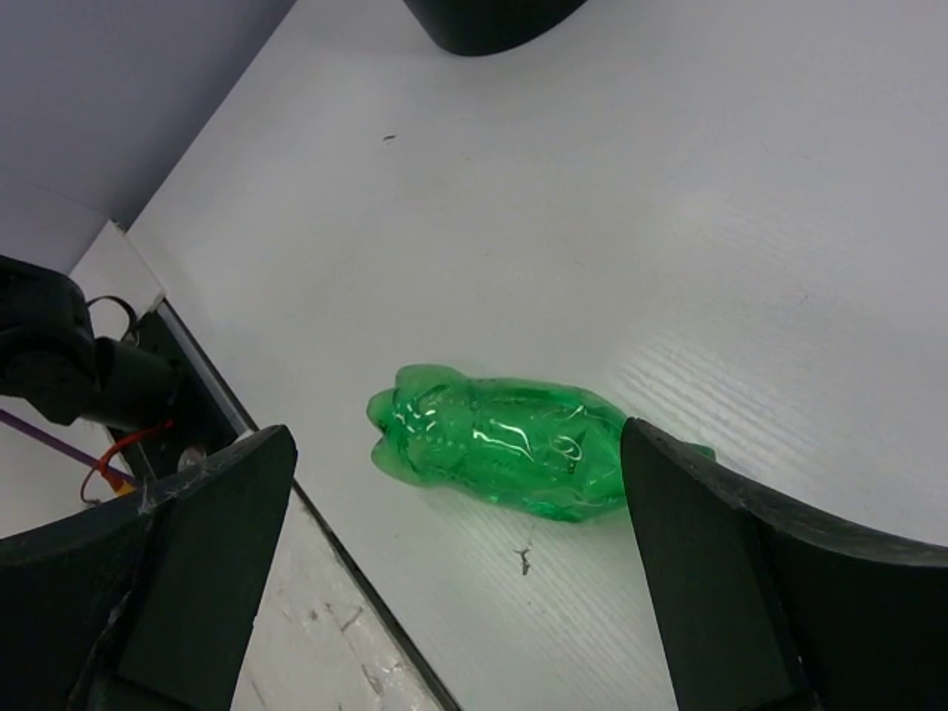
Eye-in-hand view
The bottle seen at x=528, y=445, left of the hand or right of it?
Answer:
Right
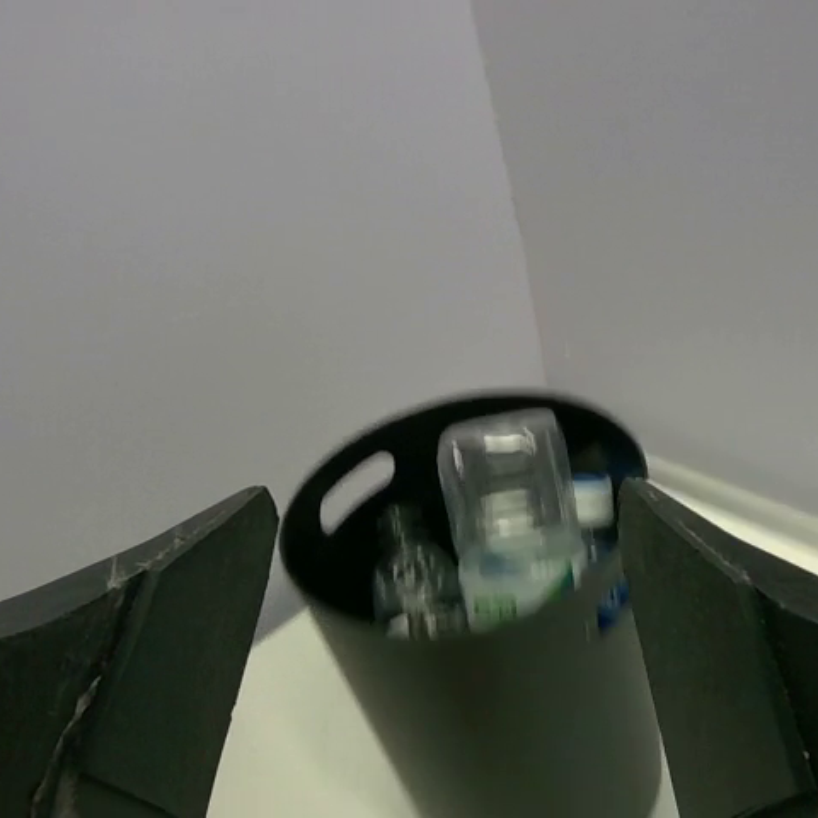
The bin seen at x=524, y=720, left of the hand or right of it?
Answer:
Right
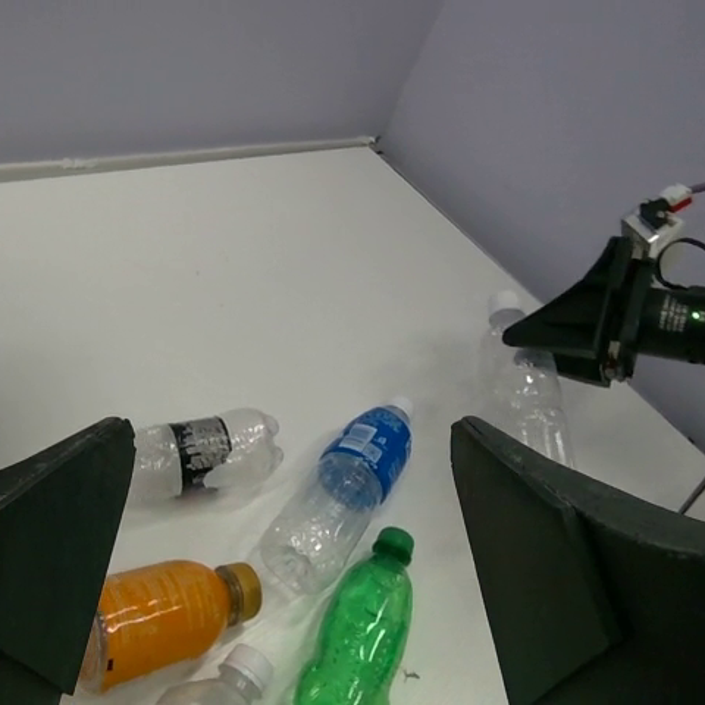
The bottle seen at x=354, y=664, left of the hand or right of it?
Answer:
Right
